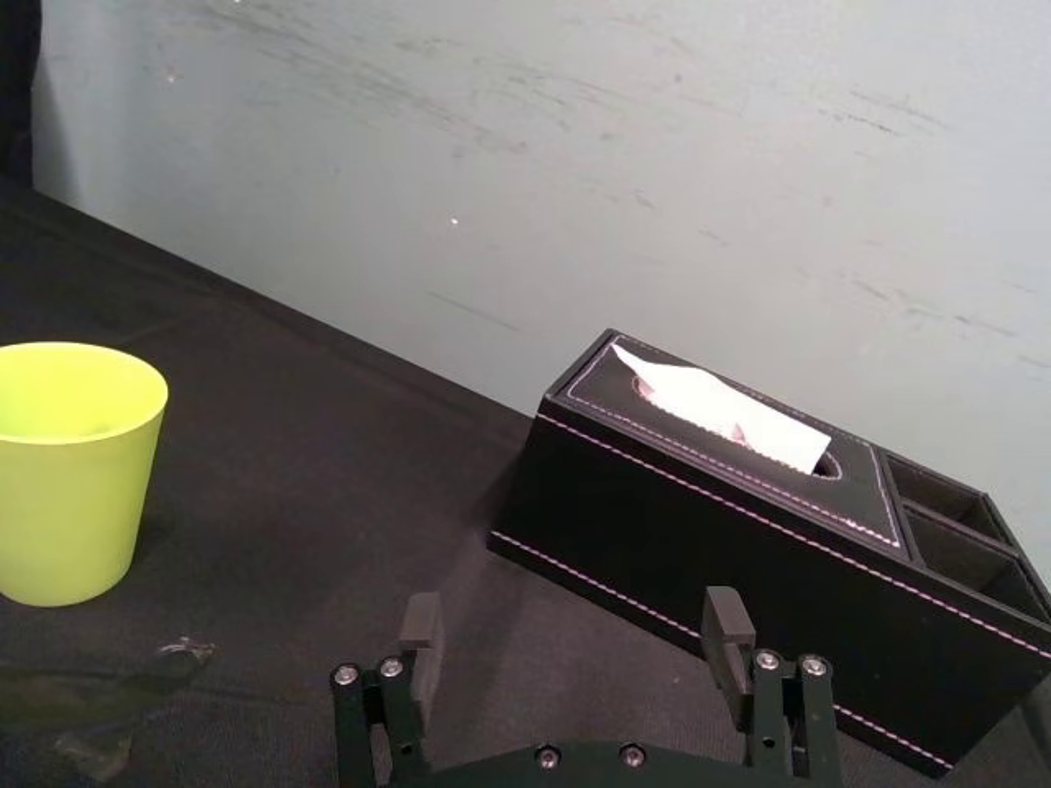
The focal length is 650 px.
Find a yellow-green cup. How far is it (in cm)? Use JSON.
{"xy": [74, 468], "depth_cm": 20.3}
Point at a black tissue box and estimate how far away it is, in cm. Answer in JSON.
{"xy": [772, 501], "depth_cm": 27.6}
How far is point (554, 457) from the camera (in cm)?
30.4
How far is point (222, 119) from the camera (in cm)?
76.8
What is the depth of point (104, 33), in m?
0.781
